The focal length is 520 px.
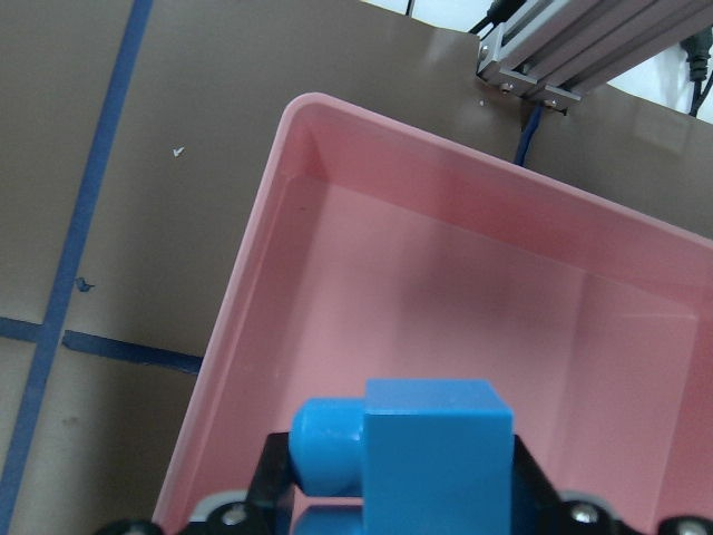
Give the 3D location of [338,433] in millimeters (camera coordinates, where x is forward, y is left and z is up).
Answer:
(138, 6, -45)

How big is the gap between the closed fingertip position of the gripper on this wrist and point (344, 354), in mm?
117

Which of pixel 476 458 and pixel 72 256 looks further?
pixel 72 256

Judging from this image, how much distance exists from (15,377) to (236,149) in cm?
15.6

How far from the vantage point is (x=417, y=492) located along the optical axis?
0.417ft

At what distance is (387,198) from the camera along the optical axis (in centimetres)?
28.2

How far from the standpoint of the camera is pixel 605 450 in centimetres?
30.4

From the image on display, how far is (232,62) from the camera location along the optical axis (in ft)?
0.904

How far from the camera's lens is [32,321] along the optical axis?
0.251m

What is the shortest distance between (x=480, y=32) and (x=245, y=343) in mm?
229

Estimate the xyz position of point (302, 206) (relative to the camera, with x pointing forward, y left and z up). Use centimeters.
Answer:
(27.8, 3.2, 3.2)

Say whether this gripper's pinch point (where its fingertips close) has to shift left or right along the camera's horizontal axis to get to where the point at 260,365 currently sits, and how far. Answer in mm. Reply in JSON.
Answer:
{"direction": "left", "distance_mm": 64}

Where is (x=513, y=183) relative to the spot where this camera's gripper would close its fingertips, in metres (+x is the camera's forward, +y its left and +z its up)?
(0.060, -0.053, 0.094)

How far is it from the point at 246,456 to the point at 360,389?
67 millimetres

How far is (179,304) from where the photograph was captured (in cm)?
26.4

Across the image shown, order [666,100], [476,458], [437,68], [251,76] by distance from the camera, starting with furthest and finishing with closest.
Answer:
[666,100] > [437,68] > [251,76] > [476,458]

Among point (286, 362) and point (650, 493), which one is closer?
point (286, 362)

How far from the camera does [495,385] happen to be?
0.965ft

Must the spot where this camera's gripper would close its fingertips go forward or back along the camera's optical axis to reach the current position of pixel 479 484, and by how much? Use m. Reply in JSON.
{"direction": "back", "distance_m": 0.034}

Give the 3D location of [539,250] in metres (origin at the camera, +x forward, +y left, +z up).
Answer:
(0.299, -0.103, 0.009)

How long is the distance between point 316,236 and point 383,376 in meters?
0.084

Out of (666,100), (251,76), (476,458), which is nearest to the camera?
(476,458)

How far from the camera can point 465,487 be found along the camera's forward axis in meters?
0.127

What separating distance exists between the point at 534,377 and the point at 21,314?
0.274 meters

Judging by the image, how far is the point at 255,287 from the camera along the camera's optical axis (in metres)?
0.268

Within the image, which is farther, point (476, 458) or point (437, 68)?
point (437, 68)

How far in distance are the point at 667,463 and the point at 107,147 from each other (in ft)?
1.203
